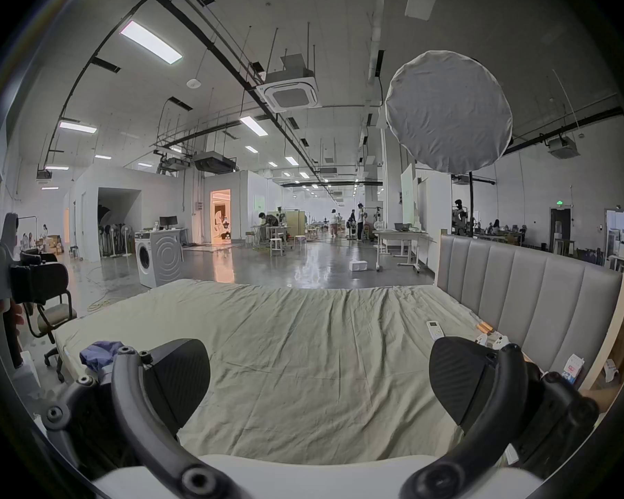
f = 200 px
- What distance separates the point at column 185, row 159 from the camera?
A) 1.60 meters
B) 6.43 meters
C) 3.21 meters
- B
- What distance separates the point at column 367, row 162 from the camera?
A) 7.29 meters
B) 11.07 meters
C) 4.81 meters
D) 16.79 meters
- A
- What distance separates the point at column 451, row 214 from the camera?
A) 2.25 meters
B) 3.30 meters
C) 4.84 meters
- A
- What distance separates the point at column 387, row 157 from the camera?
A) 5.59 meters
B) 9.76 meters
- A
